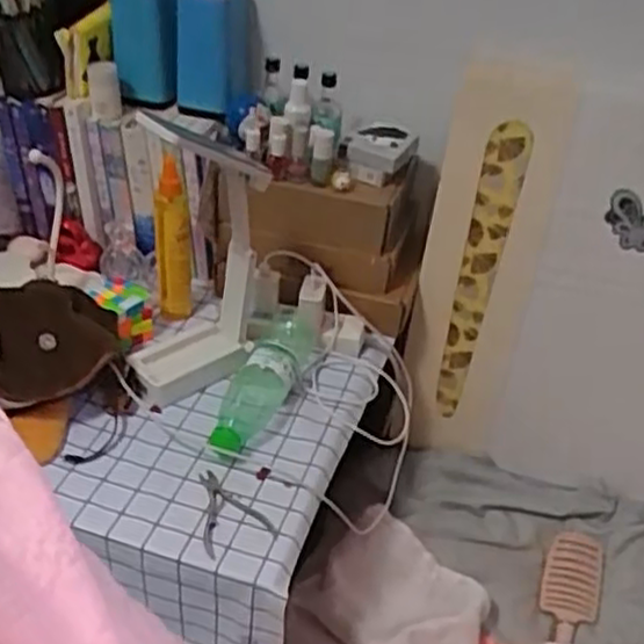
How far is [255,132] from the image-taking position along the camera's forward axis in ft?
3.429

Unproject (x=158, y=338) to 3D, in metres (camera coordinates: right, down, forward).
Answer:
(-0.201, 0.020, 1.015)

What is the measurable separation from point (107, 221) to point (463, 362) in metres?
0.512

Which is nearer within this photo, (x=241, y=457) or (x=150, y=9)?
(x=241, y=457)

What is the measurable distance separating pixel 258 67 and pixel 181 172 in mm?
176

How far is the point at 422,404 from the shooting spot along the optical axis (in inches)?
46.62

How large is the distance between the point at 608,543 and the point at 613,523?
0.123ft

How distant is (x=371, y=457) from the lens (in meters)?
1.115

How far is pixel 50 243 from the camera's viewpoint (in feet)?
3.561

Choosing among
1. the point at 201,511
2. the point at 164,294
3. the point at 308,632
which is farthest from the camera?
the point at 164,294

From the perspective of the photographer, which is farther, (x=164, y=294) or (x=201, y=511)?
(x=164, y=294)

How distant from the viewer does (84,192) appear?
3.567 ft

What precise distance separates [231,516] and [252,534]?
0.030 m

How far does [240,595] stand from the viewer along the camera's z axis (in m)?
0.776

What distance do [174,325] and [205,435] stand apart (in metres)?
0.191

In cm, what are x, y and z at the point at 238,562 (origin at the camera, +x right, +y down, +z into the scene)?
(-7.9, 22.9, 78.0)

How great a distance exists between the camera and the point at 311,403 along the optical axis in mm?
966

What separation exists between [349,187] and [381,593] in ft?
1.610

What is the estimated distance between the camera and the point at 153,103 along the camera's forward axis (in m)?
1.097

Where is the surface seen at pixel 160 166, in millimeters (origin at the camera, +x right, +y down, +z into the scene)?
(-199, -191, 1036)

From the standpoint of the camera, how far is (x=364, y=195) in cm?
103.6

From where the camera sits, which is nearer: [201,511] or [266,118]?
[201,511]

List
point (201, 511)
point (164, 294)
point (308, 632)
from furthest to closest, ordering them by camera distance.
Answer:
1. point (164, 294)
2. point (308, 632)
3. point (201, 511)
